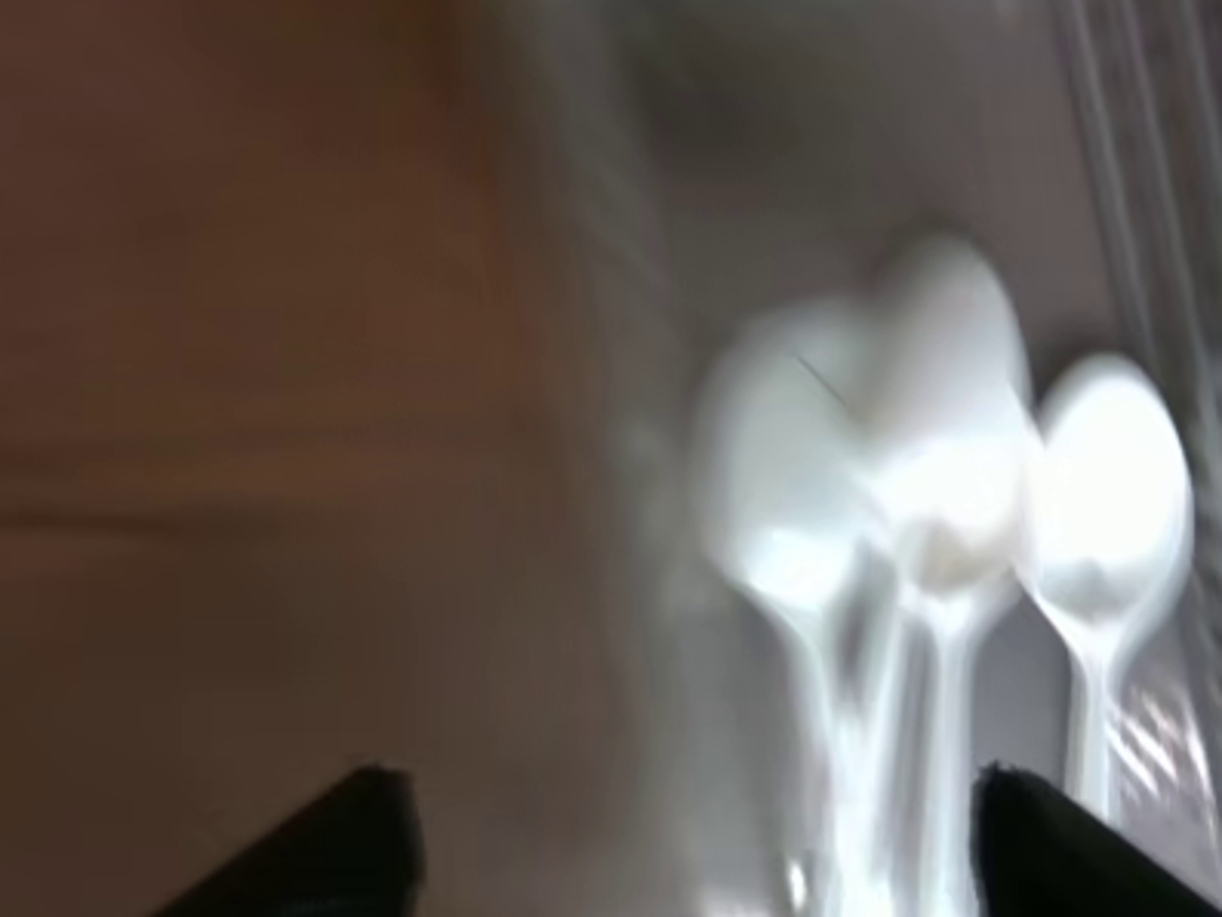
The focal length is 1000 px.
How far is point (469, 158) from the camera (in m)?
0.25
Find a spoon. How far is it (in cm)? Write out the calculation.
Location: (1109, 543)
Opposite edges: (1024, 577), (1176, 599)
Size in pixels = √((1176 - 1024)² + (599 - 577)²) = 154 px
Real size ≈ 3.9 cm
Distance = focal length × real size / size in pixels = 1000 × 3.9 / 154 = 25.3 cm
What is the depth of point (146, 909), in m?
0.26
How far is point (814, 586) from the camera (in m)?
0.25
